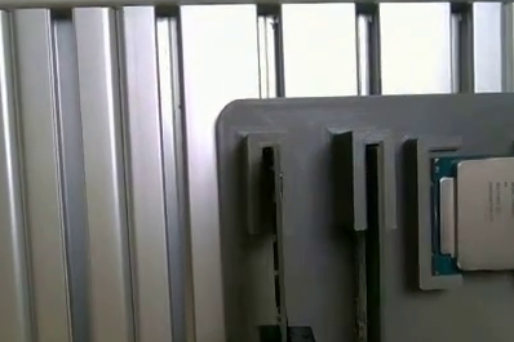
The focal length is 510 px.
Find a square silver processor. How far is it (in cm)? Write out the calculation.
Pixel: (501, 192)
Endpoints: (503, 158), (503, 269)
Apparent span = 269 − 158 = 111 px
Real span ≈ 4.2 cm
Distance from the camera = focal length × real span / apparent span = 510 × 4.2 / 111 = 19.3 cm
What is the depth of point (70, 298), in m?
0.201
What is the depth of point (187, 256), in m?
0.203
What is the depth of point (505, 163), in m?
0.190
